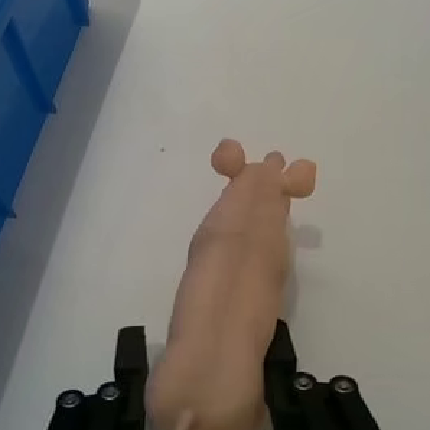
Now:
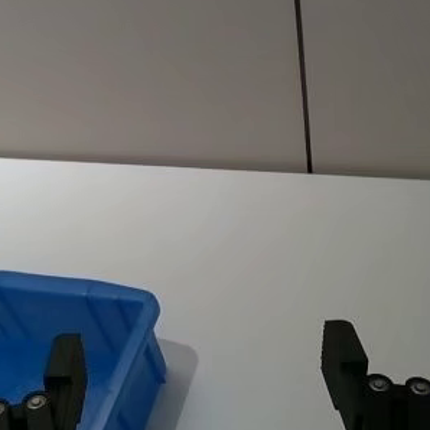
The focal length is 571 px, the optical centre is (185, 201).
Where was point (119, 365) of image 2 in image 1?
out of view
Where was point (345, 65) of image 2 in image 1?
out of view
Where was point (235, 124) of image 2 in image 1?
out of view
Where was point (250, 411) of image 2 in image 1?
[226, 68]
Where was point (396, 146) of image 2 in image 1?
out of view
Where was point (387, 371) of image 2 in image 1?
out of view
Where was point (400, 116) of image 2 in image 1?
out of view
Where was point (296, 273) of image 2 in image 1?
out of view
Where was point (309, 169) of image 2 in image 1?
out of view
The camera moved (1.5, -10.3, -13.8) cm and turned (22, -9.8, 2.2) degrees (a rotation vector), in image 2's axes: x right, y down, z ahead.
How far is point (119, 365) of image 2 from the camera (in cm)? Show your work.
Match in image 1: out of view, so can't triangulate
Estimated depth ≈ 33.4 cm
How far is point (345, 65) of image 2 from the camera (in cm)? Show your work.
Match in image 1: out of view, so can't triangulate
Estimated depth ≈ 46.2 cm
